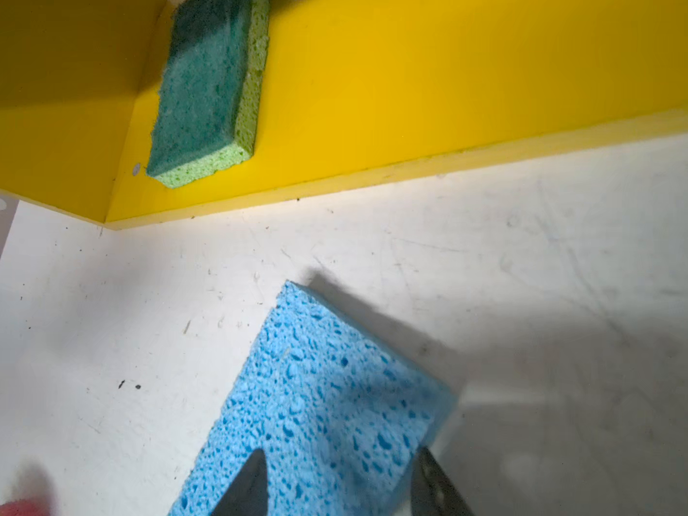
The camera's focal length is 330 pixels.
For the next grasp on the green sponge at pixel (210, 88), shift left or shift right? Left
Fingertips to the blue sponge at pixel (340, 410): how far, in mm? 20 mm
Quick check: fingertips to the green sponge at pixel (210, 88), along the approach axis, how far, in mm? 132 mm
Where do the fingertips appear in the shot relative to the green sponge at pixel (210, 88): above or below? Below
